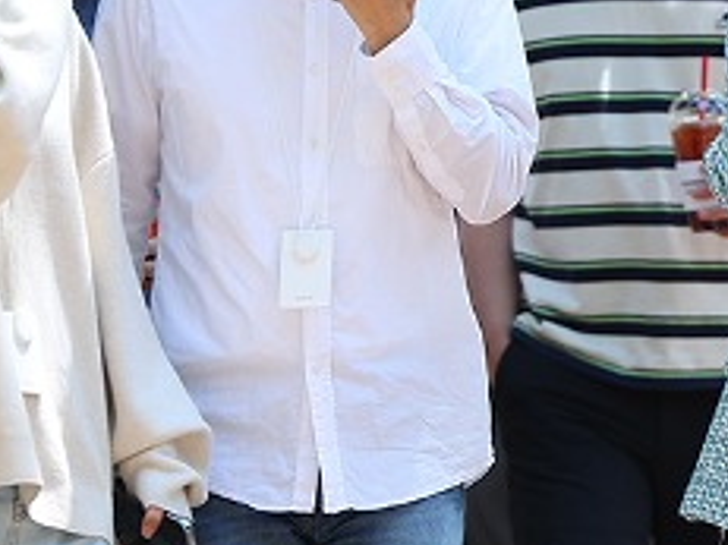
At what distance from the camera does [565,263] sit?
41.9 feet

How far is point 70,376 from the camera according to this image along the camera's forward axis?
1028 cm

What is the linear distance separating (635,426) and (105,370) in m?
2.22

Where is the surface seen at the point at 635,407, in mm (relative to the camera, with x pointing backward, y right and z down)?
(-12584, 462, 231)

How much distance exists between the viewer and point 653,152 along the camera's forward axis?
12.6 m

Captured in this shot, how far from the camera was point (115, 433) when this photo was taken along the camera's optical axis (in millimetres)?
10441

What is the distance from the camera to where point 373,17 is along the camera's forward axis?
34.5 ft

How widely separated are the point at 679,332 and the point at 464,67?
5.07 ft

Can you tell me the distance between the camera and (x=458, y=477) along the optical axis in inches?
435

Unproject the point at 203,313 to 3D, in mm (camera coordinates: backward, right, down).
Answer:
(-11005, -240, 61)

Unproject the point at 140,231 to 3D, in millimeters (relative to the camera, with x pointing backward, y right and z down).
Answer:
(-11323, -344, -63)

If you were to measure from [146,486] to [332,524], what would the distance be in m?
0.63

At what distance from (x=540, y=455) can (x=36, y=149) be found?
2908 mm

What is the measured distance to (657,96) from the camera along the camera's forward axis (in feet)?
41.6

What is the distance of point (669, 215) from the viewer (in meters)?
12.6

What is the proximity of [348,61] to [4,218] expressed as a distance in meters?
0.98

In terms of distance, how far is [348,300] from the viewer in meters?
11.0

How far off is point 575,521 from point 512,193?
5.48 feet
